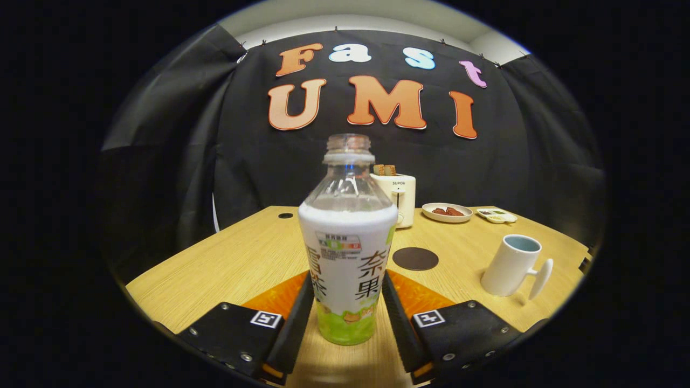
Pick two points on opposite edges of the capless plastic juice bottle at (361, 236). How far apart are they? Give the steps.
Physical span: about 5.3 cm
Edges: (306, 247), (394, 231)
Span in pixels = sqrt((394 - 306)^2 + (247 - 231)^2) = 89 px
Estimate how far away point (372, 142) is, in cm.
67.6
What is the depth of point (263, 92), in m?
0.648
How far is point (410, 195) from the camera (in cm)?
44.2
